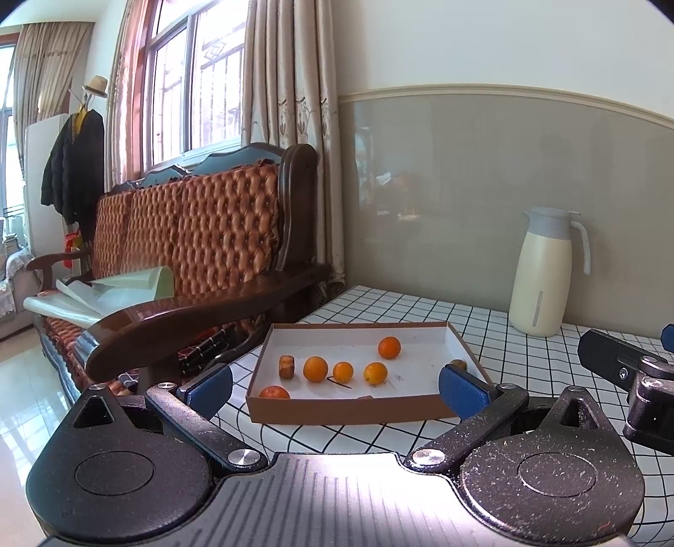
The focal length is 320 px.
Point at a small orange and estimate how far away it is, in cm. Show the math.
Pixel: (314, 371)
Edge pixels: (311, 382), (320, 356)
Apparent size = sqrt((320 - 311)^2 + (382 - 356)^2) = 28 px
Actual size: about 4.1 cm
Depth = focal length * actual size / apparent size = 320 * 4.1 / 28 = 46.9 cm
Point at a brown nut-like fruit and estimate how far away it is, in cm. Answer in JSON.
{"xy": [286, 361], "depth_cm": 47.2}
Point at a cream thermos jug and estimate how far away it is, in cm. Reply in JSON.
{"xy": [544, 266], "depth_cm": 53.7}
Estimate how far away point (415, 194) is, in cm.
77.6
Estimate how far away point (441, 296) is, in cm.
81.5
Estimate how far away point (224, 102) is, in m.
1.200
